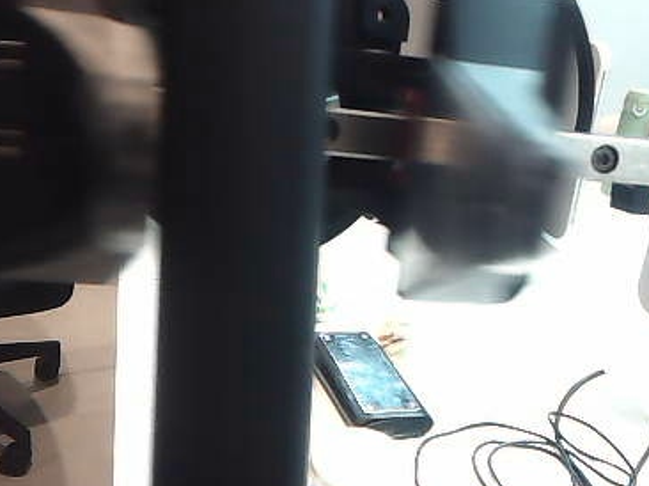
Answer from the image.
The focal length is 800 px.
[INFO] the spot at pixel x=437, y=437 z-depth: 817 millimetres
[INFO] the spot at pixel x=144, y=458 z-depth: 721 millimetres
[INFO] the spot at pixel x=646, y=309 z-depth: 1110 millimetres
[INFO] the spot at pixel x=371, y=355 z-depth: 901 millimetres
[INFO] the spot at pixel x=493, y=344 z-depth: 1011 millimetres
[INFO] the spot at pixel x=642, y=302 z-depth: 1118 millimetres
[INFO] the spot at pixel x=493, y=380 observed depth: 931 millimetres
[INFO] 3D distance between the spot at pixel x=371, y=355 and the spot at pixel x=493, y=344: 194 millimetres
